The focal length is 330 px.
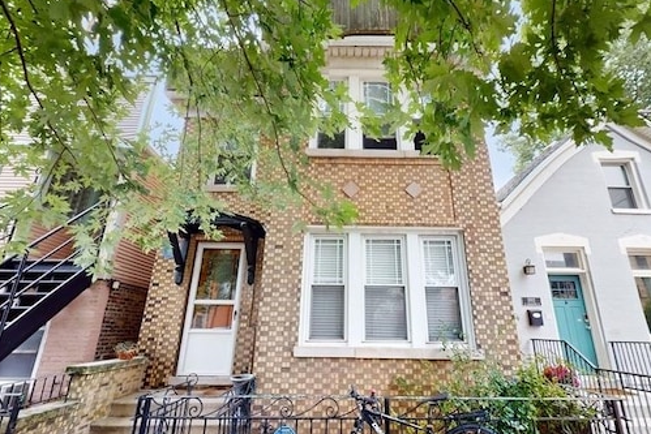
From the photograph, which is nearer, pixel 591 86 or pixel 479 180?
pixel 591 86

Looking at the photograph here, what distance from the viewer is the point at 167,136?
4.68 m

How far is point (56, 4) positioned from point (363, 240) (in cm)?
460

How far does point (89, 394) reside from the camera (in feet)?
15.4

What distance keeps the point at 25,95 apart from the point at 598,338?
9652 mm

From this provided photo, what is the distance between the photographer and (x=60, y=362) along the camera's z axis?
5818 millimetres

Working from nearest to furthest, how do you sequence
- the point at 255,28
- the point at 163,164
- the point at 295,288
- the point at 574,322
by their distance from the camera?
the point at 255,28 → the point at 163,164 → the point at 295,288 → the point at 574,322

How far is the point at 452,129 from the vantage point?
7.22ft

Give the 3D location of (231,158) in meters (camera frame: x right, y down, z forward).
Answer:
(-1.44, -0.89, 5.14)

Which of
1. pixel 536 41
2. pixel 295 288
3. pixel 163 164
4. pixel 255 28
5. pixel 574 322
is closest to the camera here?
pixel 536 41

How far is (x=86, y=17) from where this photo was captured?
67.2 inches

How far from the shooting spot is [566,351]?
20.5ft

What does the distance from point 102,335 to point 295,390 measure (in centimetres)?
406

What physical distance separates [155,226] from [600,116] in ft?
15.5

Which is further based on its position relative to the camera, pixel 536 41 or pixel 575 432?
pixel 575 432

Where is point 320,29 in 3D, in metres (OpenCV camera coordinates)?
(-0.04, -1.41, 2.53)

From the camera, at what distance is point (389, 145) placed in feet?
20.3

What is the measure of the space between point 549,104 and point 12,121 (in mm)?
3644

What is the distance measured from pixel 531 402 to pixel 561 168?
6368mm

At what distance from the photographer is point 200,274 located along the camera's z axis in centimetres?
632

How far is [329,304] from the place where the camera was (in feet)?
17.4

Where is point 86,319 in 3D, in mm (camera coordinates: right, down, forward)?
(-4299, 1871, 6047)
